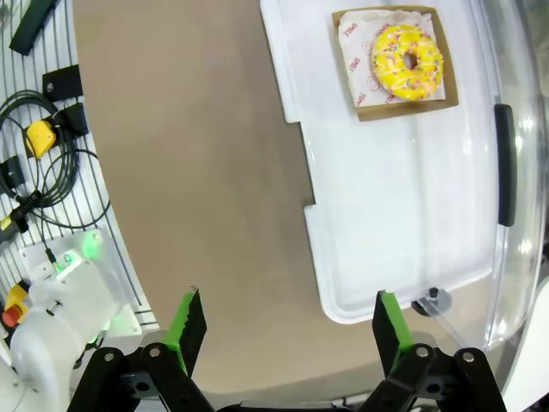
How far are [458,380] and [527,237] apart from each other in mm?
224

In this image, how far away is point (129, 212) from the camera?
375 millimetres

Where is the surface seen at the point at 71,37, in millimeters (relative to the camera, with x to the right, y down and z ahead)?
(-371, -310, 424)

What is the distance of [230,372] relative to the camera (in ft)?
1.496

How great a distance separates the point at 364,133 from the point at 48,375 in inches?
20.67

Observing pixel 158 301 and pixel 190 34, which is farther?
pixel 158 301

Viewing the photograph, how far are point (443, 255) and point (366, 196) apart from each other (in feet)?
0.532

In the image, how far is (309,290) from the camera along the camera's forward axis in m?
0.421

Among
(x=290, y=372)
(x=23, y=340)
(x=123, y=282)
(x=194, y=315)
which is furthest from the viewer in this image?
(x=123, y=282)

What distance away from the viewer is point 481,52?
33.5cm

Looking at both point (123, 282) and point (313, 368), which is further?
point (123, 282)

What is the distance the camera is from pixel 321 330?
442 millimetres

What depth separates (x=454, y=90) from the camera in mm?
326

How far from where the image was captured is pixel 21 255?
50.9 cm

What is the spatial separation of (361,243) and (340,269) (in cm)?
4.5

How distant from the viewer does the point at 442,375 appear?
7.9cm

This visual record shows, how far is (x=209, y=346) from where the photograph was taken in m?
0.438

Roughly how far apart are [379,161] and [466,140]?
5.55 inches

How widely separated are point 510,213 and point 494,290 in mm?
82

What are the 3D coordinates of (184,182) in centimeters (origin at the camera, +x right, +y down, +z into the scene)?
(-11.0, -2.9, 37.0)

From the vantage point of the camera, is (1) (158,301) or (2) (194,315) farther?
(1) (158,301)

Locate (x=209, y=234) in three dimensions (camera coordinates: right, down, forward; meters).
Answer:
(-0.082, 0.036, 0.390)

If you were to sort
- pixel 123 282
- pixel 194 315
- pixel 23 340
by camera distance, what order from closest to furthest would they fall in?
pixel 194 315, pixel 23 340, pixel 123 282
